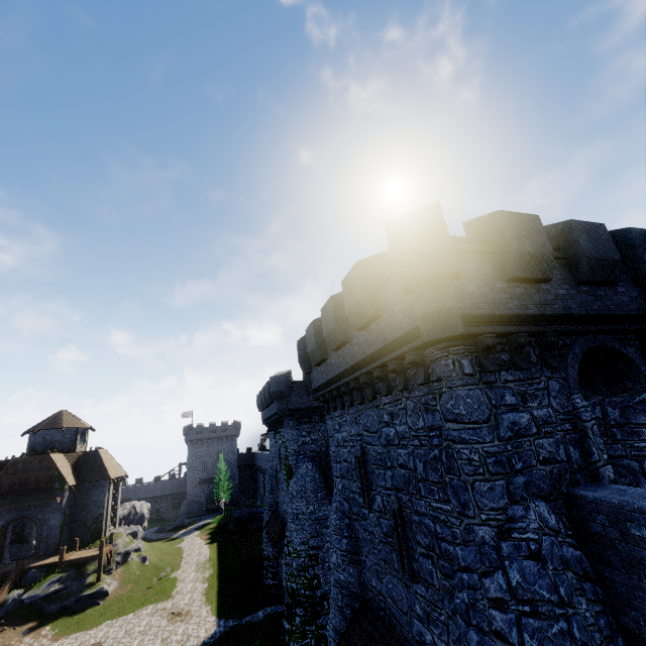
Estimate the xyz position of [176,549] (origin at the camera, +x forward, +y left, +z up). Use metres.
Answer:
(41.56, 18.90, -29.16)

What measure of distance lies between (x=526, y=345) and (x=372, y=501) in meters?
7.21

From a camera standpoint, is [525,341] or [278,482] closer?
[525,341]

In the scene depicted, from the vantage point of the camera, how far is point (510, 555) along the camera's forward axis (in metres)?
6.07

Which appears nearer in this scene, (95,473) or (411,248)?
(411,248)

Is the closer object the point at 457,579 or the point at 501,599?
the point at 501,599

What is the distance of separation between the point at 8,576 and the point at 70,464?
9883mm

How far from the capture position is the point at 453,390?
24.1 feet

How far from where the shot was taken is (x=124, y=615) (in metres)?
25.9

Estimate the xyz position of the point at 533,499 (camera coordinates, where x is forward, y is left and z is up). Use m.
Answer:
(6.65, -4.33, -3.63)

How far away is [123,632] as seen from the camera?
23.3m

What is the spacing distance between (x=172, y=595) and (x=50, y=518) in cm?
1396

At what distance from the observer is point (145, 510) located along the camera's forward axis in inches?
1672

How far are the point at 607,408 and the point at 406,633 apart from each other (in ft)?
29.3

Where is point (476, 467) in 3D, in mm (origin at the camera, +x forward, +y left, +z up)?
(6762, -3222, -3032)

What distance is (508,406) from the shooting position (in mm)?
7371

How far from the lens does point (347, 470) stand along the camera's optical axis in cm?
1320

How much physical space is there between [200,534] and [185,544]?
5.21 meters

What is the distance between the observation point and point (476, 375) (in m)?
7.41

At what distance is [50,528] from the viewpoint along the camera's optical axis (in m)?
30.7

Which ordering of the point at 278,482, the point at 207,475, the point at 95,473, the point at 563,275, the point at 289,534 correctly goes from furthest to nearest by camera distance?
the point at 207,475
the point at 95,473
the point at 278,482
the point at 289,534
the point at 563,275

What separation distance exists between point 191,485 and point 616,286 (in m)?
73.9

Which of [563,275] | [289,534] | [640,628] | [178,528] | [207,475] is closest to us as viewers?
[640,628]
